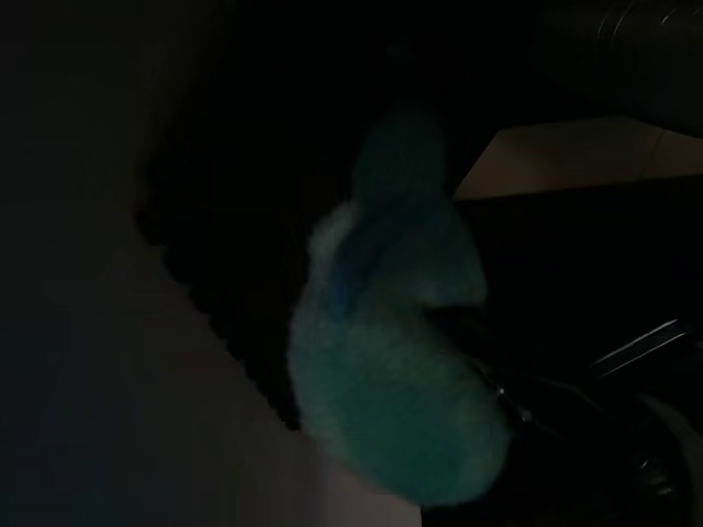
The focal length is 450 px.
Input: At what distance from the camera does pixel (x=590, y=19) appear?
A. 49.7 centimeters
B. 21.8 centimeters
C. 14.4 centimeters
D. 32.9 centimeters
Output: D
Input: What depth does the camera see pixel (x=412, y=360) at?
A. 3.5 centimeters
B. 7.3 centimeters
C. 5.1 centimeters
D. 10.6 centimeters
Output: D
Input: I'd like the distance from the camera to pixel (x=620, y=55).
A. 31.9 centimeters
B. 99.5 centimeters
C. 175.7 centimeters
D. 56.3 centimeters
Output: A
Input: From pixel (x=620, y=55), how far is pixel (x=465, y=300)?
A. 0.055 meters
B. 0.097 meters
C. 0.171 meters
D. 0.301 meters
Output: D
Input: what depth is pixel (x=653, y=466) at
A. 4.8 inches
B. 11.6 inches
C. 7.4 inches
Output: A
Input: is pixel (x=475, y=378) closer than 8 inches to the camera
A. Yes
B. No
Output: A
